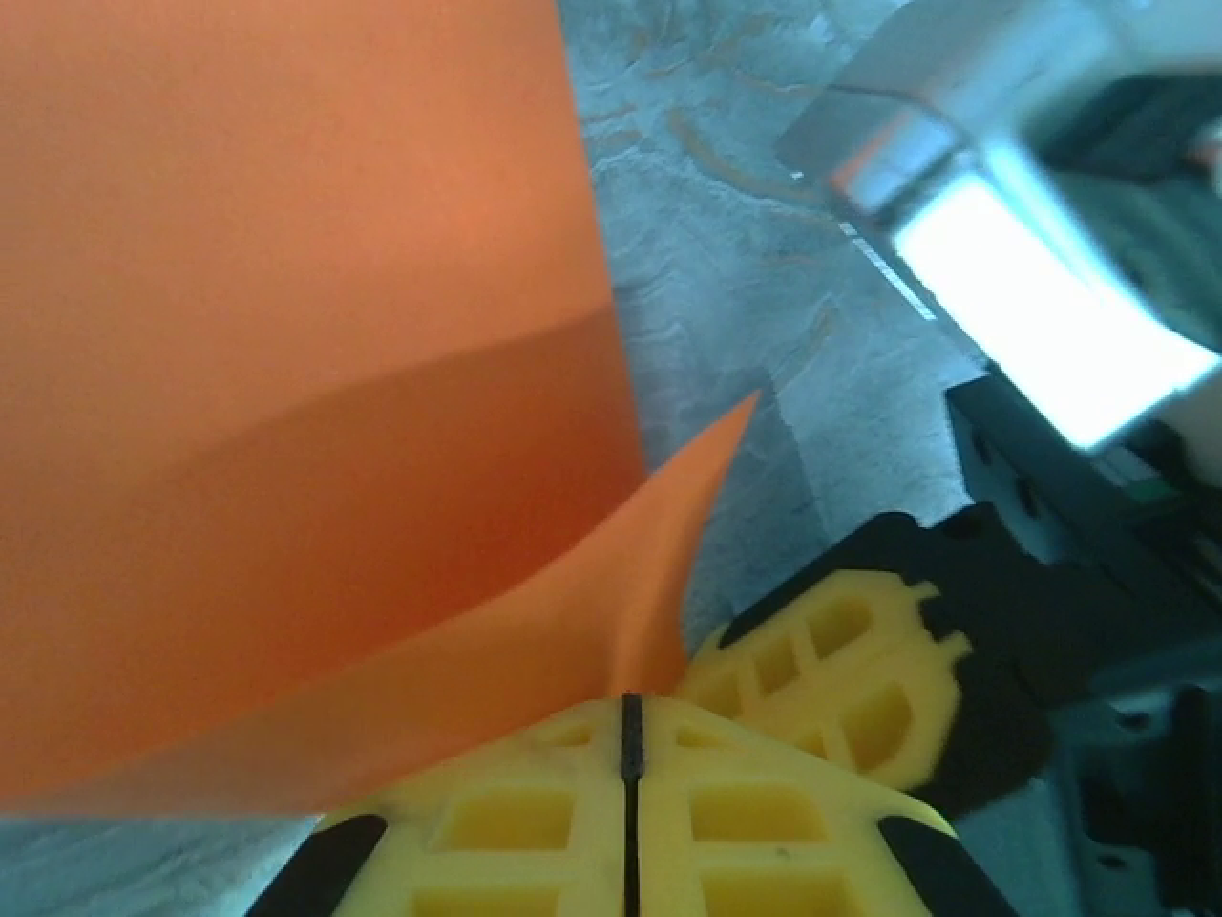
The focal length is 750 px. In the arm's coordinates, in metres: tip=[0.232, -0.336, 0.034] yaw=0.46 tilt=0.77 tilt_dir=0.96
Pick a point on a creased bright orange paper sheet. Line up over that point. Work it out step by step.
Creased bright orange paper sheet: pixel (337, 526)
Spot straight below the gripper: (551, 696)
Gap right in the picture ≈ -0.026 m
Gap up in the picture ≈ 0.028 m
Picture right, in the arm's axes = (cos(yaw), sin(yaw)) = (cos(0.46), sin(0.46)) = (0.896, 0.444)
Picture up, in the arm's axes = (-sin(yaw), cos(yaw)) = (-0.444, 0.896)
Move = gap right × picture right + gap up × picture up = -0.026 × (0.896, 0.444) + 0.028 × (-0.444, 0.896) = (-0.036, 0.014) m
Target = tip + move = (0.232, -0.336) + (-0.036, 0.014) = (0.196, -0.322) m
Distance to move = √((-0.036)² + 0.014²) = 0.039 m
Lined up already (within 0.02 m)? 0.039 ≥ 0.02, so no
